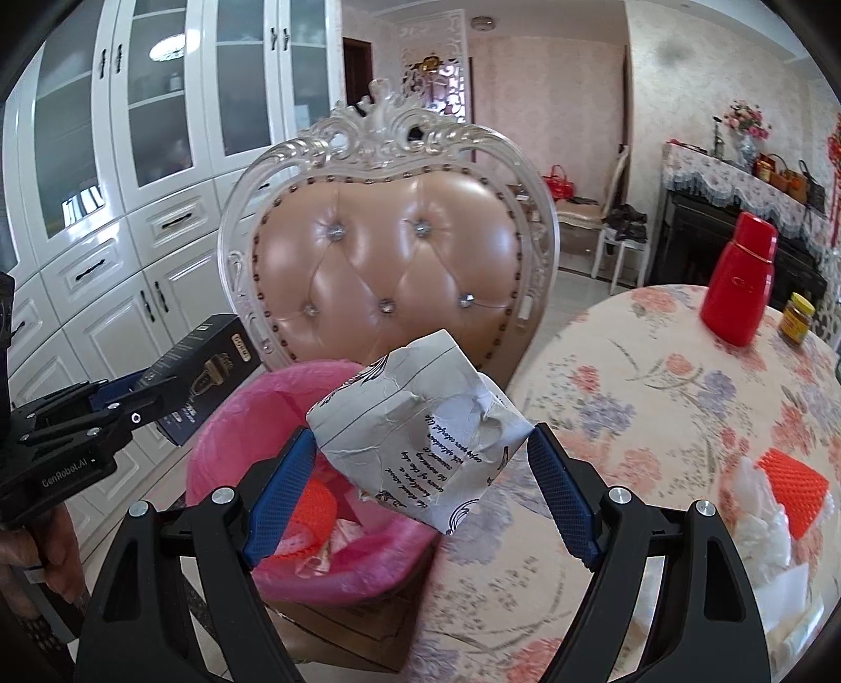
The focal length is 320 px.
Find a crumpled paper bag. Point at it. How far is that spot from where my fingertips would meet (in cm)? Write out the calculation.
Where the fingertips would meet: pixel (424, 436), depth ~ 12.9 cm
Crumpled paper bag: pixel (414, 426), depth ~ 10.2 cm
Ahead = object depth - fingertip depth = 10.2 - 12.9 = -2.7 cm
Right of the fingertips ~ -0.3 cm
Down from the fingertips ~ -1.1 cm
Distance = sqrt(ahead**2 + right**2 + down**2) = sqrt((-2.7)**2 + (-0.3)**2 + (-1.1)**2) = 2.9 cm
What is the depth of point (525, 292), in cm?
49.7
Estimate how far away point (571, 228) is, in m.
2.75
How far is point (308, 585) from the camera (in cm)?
16.0
